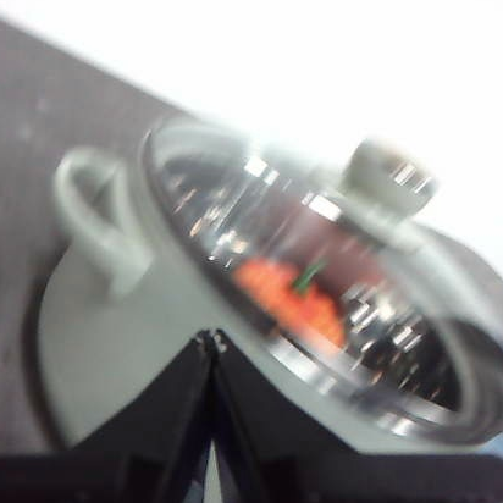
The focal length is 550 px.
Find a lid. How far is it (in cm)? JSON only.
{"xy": [425, 344], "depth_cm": 35.6}
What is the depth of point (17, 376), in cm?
30.4
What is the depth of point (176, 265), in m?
0.224
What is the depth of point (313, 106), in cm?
87.4
